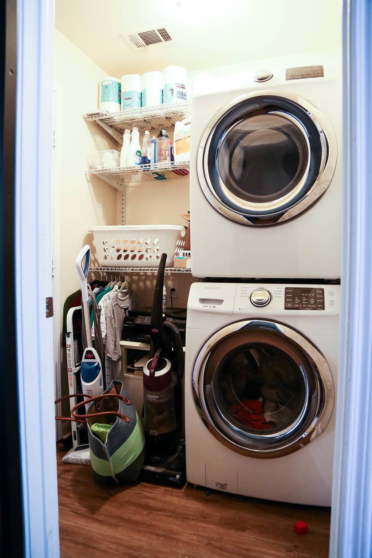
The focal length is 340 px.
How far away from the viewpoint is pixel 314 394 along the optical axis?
1.34 meters

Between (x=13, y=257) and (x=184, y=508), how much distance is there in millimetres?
1315

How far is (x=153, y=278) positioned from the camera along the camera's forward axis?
261 centimetres

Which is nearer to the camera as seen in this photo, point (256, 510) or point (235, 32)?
point (256, 510)

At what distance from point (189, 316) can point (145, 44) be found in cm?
190

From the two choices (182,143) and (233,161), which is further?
(182,143)

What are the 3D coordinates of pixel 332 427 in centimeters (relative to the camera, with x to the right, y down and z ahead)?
(59, 59, 135)

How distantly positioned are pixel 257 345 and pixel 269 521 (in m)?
0.71

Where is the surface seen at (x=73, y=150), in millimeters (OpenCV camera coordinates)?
(-757, -865, 2275)

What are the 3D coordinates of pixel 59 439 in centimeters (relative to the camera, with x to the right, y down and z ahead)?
(-76, 97, 204)

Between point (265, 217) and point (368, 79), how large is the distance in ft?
2.54

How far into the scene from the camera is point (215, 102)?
5.00 ft

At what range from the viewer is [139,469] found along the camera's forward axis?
5.26 feet

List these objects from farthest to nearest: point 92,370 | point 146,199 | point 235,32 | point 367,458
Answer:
point 146,199
point 235,32
point 92,370
point 367,458

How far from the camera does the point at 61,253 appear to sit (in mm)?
2174

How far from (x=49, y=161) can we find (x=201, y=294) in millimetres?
924

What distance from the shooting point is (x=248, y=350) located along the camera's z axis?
57.6 inches

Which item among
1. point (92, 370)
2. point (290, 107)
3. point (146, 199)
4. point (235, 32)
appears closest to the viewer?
point (290, 107)

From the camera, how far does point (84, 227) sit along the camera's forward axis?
2.41m

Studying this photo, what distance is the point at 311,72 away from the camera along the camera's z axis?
142 cm

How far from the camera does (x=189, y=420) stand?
1.54m

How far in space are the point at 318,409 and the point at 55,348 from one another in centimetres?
154

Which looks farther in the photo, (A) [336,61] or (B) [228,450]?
(A) [336,61]
